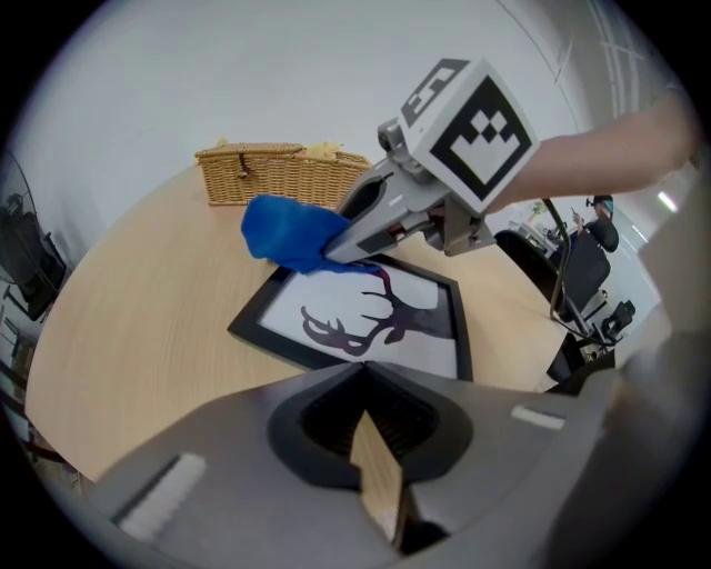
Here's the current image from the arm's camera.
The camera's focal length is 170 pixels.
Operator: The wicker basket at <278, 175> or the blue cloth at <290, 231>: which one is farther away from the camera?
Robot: wicker basket
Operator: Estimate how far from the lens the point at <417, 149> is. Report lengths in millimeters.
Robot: 63
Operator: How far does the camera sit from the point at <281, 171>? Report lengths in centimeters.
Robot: 22.9
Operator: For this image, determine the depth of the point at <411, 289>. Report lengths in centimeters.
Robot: 18.5
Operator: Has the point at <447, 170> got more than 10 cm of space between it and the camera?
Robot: No.
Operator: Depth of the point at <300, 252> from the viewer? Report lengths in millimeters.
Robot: 150
